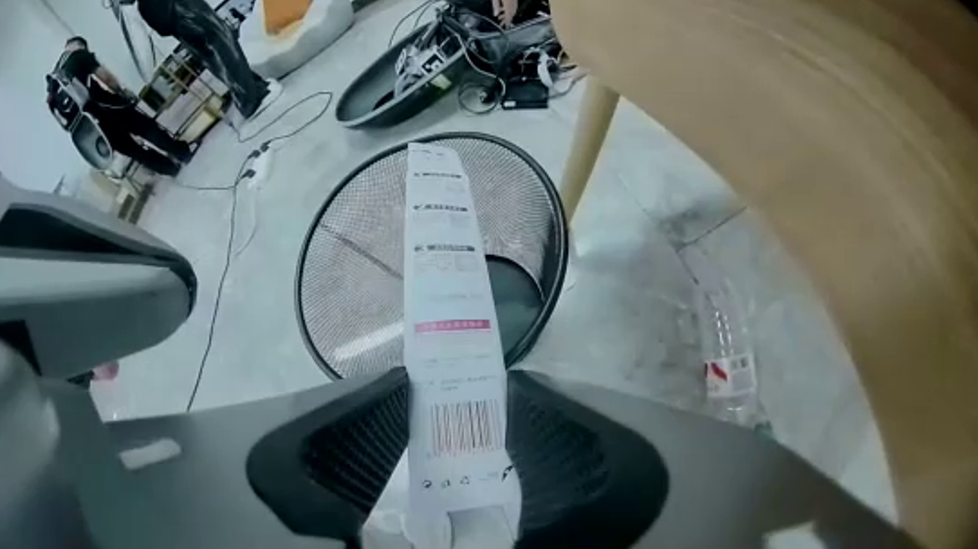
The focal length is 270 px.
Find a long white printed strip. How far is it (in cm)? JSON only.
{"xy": [459, 465], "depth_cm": 8.9}
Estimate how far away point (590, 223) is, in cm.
44.7
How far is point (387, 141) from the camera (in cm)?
73.0
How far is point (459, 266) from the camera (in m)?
0.12
